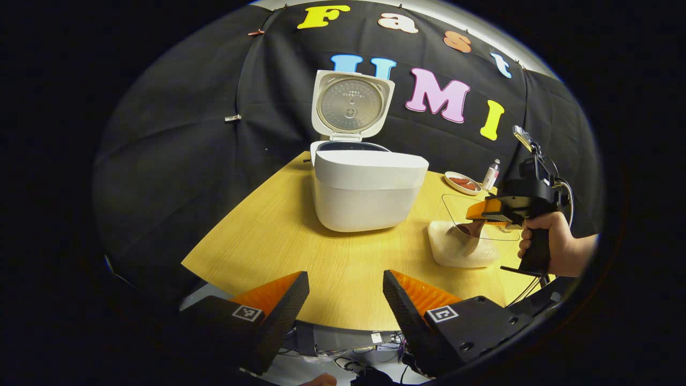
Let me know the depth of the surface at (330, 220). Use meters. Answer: That's 0.336 m.
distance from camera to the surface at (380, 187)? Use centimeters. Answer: Roughly 29.3 cm.
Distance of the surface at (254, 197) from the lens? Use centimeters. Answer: Its depth is about 45.1 cm.
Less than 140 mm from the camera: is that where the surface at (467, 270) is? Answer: No.
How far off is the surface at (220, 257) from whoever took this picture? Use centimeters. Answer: Close to 25.5 cm.
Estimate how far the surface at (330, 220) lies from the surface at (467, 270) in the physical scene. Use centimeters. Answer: It comes to 34.1 cm.
